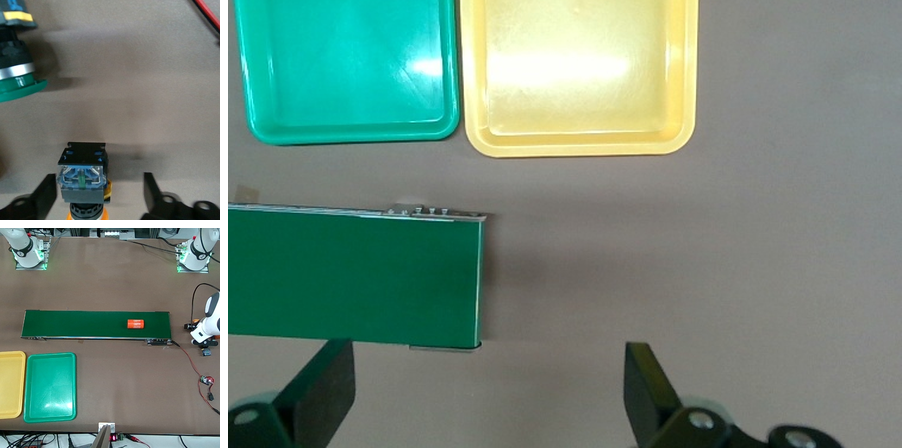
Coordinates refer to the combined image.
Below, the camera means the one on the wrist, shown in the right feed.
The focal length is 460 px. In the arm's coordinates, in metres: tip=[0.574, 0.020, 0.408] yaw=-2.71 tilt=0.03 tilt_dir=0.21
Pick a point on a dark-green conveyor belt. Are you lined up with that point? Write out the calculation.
Dark-green conveyor belt: pixel (306, 274)
Where the gripper would land: (521, 197)
Gap right in the picture ≈ -0.241 m
Gap up in the picture ≈ -0.076 m
Picture right, in the arm's axes = (cos(yaw), sin(yaw)) = (cos(-2.71), sin(-2.71)) = (-0.908, -0.418)
Picture up, in the arm's axes = (-sin(yaw), cos(yaw)) = (0.418, -0.908)
Move = gap right × picture right + gap up × picture up = -0.241 × (-0.908, -0.418) + (-0.076) × (0.418, -0.908) = (0.187, 0.170) m
Goal = tip + move = (0.574, 0.020) + (0.187, 0.170) = (0.761, 0.190) m
Length of the move = √(0.187² + 0.170²) = 0.253 m
Lined up (within 0.02 m)? 0.253 ≥ 0.02, so no
